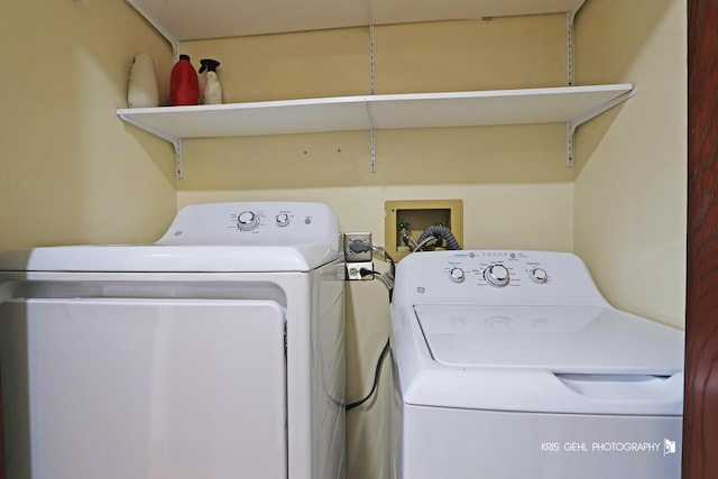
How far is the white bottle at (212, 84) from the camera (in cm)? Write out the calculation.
Endpoints: (209, 58), (212, 104)
Real span ≈ 18.2 cm
Span in pixels = √((212 − 209)² + (104 − 58)²) = 46 px
Focal length ≈ 340 px
Distance from the camera = focal length × real span ÷ span in pixels = 340 × 18.2 ÷ 46 = 134.5 cm
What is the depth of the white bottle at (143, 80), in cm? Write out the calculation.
Endpoints: (143, 52), (143, 107)
Real span ≈ 19.4 cm
Span in pixels = 107 − 52 = 55 px
Distance from the camera = focal length × real span ÷ span in pixels = 340 × 19.4 ÷ 55 = 119.9 cm
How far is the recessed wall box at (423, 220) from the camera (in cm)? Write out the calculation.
Endpoints: (384, 230), (463, 230)
Real span ≈ 32.9 cm
Span in pixels = 463 − 384 = 79 px
Distance from the camera = focal length × real span ÷ span in pixels = 340 × 32.9 ÷ 79 = 141.6 cm
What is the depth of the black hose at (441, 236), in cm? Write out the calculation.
Endpoints: (417, 246), (461, 247)
Real span ≈ 17.3 cm
Span in pixels = √((461 − 417)² + (247 − 246)²) = 44 px
Distance from the camera = focal length × real span ÷ span in pixels = 340 × 17.3 ÷ 44 = 133.7 cm
